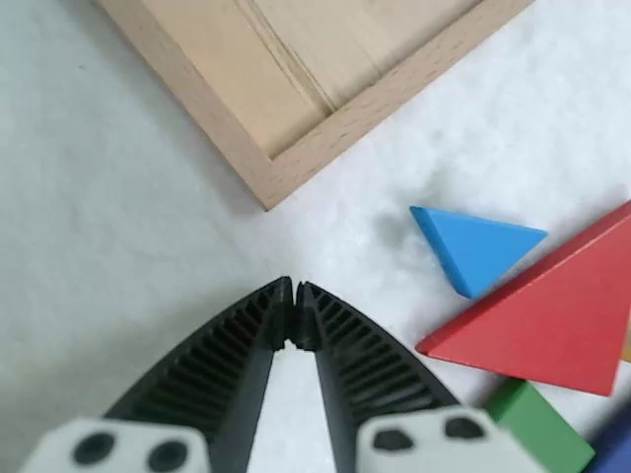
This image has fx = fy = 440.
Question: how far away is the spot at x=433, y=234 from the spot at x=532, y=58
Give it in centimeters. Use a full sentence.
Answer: Between the spot at x=532, y=58 and the spot at x=433, y=234, the distance is 6.9 centimeters.

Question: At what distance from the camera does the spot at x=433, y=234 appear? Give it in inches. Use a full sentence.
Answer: The camera sees the spot at x=433, y=234 at a depth of 5.1 inches.

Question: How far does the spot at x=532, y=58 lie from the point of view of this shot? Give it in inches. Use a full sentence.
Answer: From where the picture was taken, the spot at x=532, y=58 is about 5.7 inches away.

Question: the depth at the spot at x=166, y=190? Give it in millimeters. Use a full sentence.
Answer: The spot at x=166, y=190 appears at a camera distance of 124 millimeters.

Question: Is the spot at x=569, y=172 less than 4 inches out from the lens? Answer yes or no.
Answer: No

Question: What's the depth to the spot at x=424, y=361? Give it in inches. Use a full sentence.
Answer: The spot at x=424, y=361 appears at a camera distance of 5.5 inches.

